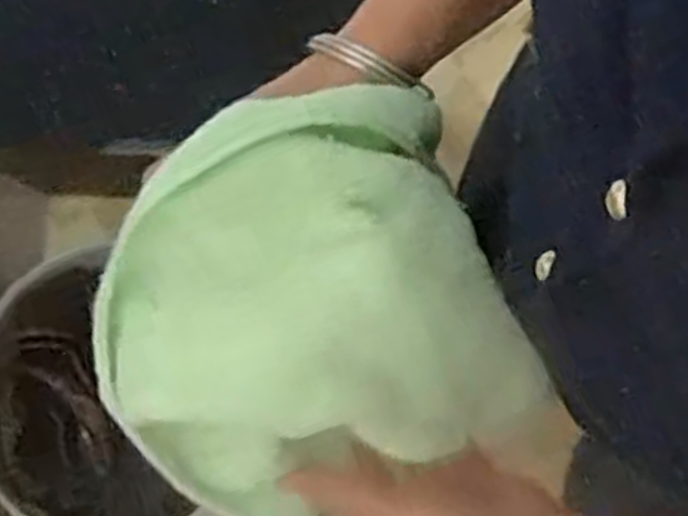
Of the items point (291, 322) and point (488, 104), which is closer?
point (291, 322)

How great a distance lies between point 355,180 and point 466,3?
0.347 ft

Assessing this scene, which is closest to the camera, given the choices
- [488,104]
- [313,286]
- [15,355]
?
[313,286]

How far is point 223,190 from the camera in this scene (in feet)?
1.230

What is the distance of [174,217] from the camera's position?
1.230ft

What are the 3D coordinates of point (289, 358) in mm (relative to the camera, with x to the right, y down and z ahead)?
(-21, 39, 369)

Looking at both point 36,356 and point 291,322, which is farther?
point 36,356

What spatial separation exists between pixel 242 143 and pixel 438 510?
192 millimetres

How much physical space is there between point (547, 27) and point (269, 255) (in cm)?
14.5

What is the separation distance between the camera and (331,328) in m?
0.368

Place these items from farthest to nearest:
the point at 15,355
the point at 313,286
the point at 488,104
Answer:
the point at 15,355 > the point at 488,104 > the point at 313,286

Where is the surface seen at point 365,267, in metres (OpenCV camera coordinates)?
(0.008, 0.004, 0.368)

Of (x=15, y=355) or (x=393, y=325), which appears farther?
(x=15, y=355)

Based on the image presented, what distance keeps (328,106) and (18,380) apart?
0.627m

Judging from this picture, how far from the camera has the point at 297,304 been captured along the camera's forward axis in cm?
37.0

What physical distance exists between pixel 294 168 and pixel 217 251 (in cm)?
4.5

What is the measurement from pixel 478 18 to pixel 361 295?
142 millimetres

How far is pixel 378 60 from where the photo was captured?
16.76 inches

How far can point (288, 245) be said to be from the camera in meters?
0.373

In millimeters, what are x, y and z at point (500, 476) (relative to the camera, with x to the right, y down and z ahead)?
(71, 100, 438)

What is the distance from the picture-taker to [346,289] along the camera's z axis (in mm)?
369

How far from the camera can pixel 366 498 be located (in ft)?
1.461

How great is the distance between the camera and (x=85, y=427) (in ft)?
3.019
